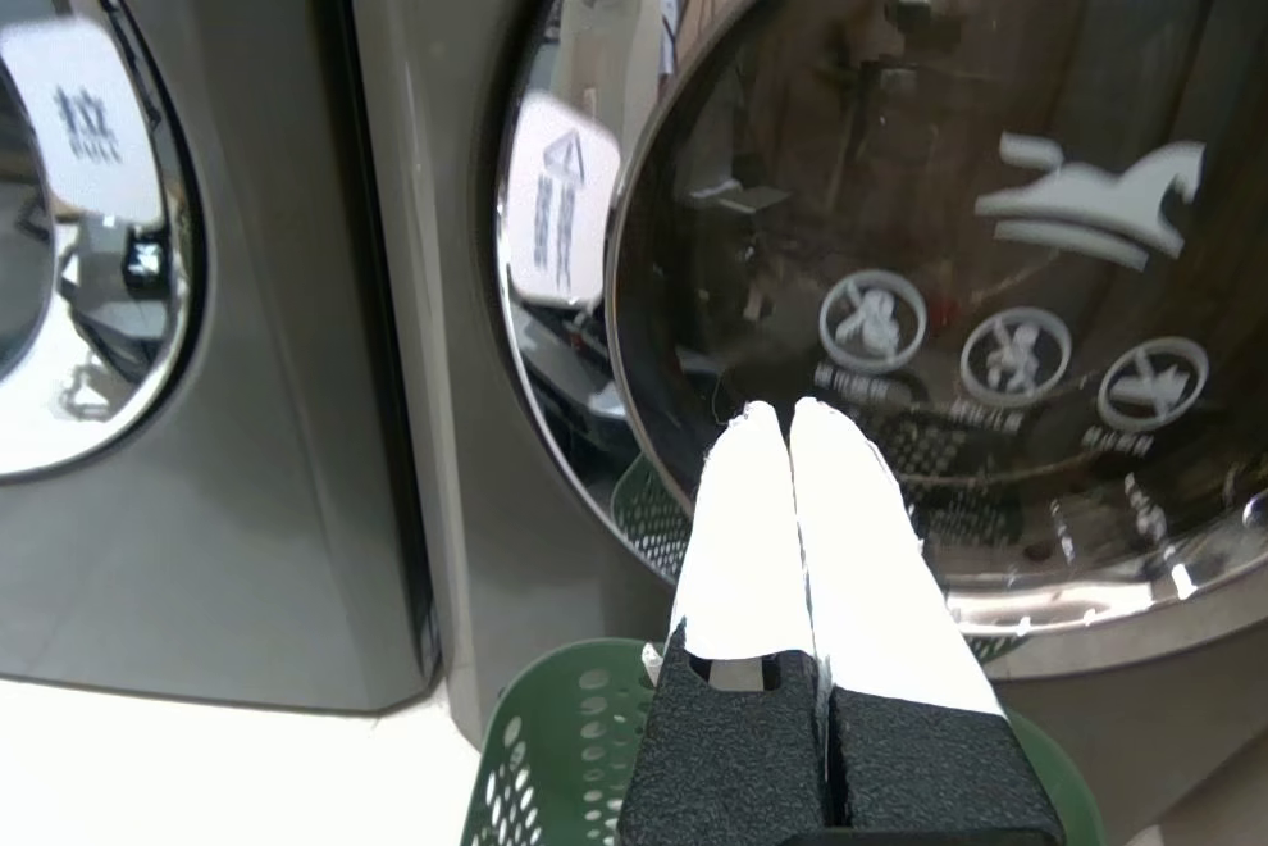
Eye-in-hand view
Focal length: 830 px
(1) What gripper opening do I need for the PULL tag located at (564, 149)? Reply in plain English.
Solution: Roughly 4.7 cm.
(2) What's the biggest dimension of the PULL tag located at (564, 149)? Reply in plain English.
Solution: 9.5 cm.
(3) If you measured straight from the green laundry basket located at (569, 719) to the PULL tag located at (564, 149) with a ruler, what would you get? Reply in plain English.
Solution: My estimate is 40.0 cm.
